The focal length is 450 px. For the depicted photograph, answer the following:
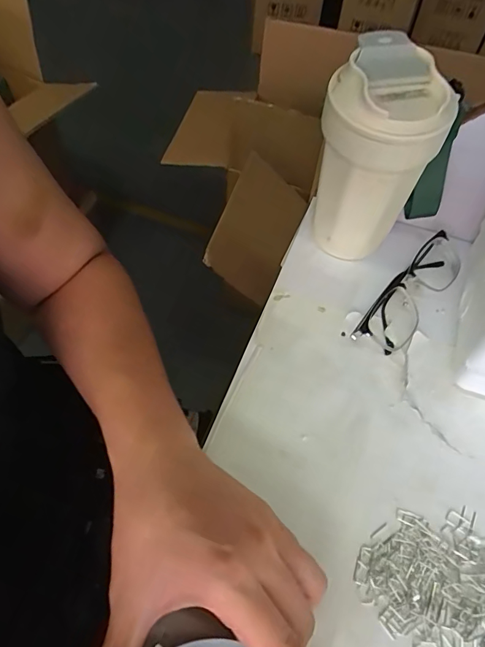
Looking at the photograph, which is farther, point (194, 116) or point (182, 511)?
point (194, 116)

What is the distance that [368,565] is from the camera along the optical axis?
0.281 metres

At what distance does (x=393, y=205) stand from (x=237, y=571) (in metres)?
0.292

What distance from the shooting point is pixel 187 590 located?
215mm

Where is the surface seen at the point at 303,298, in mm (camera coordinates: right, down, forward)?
(53, -21, 395)

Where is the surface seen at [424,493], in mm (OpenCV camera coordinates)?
(126, 118, 307)

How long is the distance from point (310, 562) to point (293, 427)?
0.100 m

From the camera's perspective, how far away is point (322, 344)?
1.216ft

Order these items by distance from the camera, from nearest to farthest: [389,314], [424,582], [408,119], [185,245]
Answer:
[424,582]
[408,119]
[389,314]
[185,245]

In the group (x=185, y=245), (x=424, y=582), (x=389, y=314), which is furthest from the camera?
(x=185, y=245)

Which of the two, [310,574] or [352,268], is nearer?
[310,574]

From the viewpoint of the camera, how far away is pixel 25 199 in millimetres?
288

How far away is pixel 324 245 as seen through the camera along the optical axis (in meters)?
0.421

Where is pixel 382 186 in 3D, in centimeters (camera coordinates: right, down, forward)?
(10.6, -10.3, 34.8)

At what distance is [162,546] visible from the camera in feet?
0.737

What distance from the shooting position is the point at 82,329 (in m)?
0.329

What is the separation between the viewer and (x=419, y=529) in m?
0.294

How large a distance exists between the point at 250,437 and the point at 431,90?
270 mm

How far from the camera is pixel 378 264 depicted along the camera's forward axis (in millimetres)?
425

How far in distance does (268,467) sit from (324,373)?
0.088 m

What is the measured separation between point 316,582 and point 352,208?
0.276 metres

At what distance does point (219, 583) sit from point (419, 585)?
0.143 metres

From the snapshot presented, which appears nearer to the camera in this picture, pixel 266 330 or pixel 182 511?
pixel 182 511
